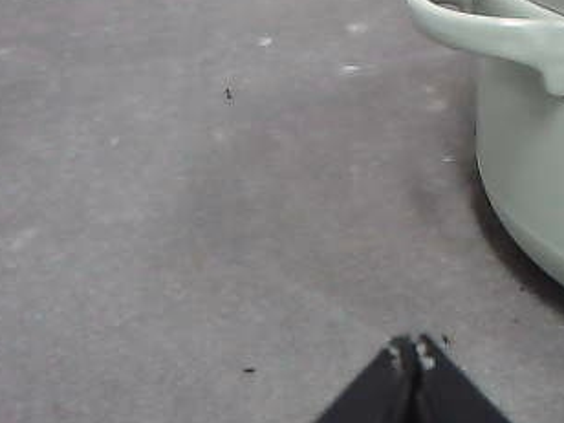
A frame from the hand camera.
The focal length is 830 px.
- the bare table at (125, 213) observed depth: 16.6 inches
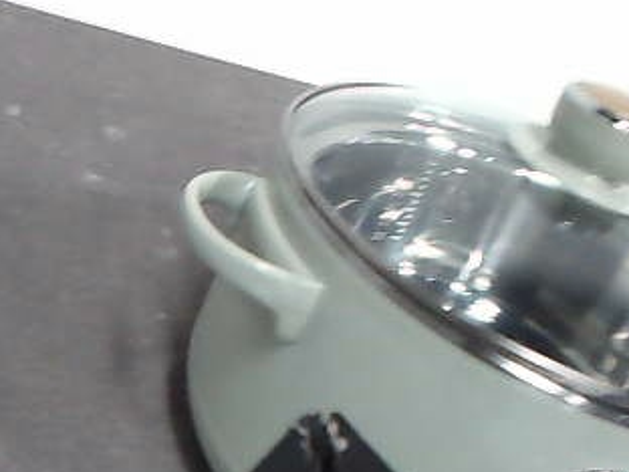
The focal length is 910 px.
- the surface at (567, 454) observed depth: 10.8 inches
